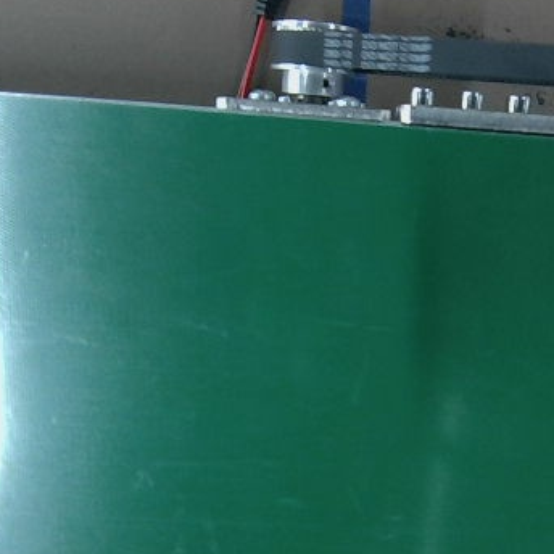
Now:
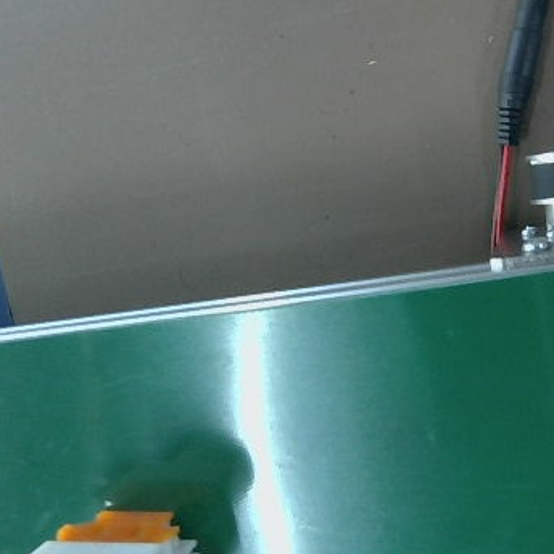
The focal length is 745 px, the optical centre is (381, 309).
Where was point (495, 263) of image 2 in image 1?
[220, 101]
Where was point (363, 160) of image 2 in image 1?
out of view
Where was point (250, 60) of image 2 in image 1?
out of view
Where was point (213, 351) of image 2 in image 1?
out of view
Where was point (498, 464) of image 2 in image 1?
[193, 289]
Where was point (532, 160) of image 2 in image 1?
[278, 25]
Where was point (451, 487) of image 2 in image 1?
[146, 304]
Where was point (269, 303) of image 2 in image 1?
out of view
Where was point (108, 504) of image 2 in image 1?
out of view
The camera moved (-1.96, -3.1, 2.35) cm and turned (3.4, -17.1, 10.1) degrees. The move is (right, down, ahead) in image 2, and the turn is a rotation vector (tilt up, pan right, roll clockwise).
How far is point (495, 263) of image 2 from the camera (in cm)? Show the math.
Same point in image 1: (220, 101)
Lens distortion: small
Without the rotation = (220, 101) rotated by (-3.4, 17.1, -10.1) degrees = (416, 163)
Shift in y = 163 - 263 = -100 px
Pixels from centre = 163 - 309 = -146 px
Depth = (focal length * move down - pixels from centre * move ahead) / shift = (745 * (-3.1) - (-146) * 2.35) / (-100) = (-2309.5 - (-343.1)) / (-100) = -1966.4 / (-100) = 19.7 cm
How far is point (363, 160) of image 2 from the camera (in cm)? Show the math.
Same point in image 1: out of view, so can't triangulate
Depth: about 26.3 cm
